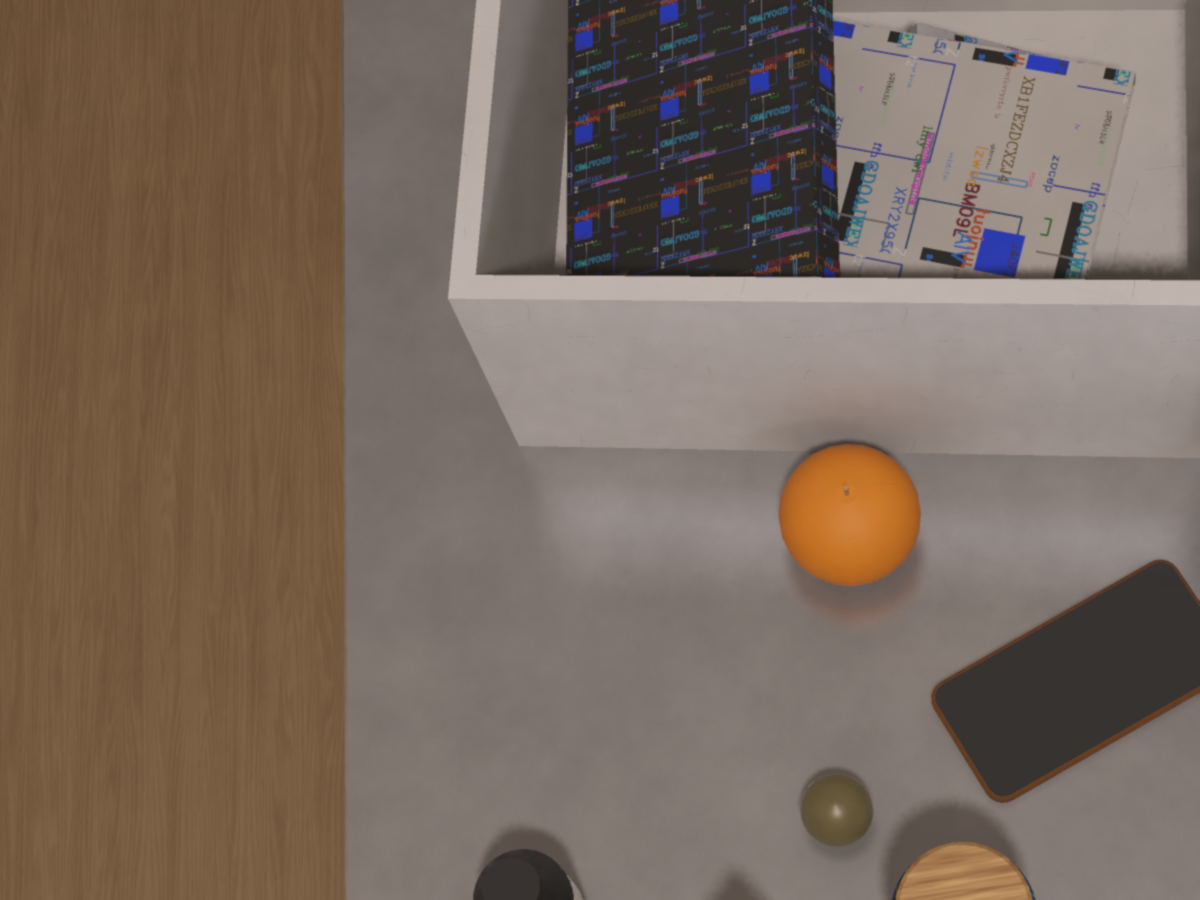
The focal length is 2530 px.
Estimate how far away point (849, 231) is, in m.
1.387
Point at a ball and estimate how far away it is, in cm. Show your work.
Location: (836, 810)
Endpoints: (800, 810), (873, 810)
Apparent size = 873 − 800 = 73 px
True size ≈ 3.9 cm
Depth = focal length × true size ÷ apparent size = 2530 × 3.9 ÷ 73 = 135.2 cm
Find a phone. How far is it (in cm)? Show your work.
Location: (1075, 682)
Endpoints: (1047, 621), (1115, 740)
Apparent size = √((1115 − 1047)² + (740 − 621)²) = 137 px
True size ≈ 7.5 cm
Depth = focal length × true size ÷ apparent size = 2530 × 7.5 ÷ 137 = 138.5 cm
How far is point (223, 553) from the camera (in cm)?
233.0
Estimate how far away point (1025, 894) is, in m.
1.220
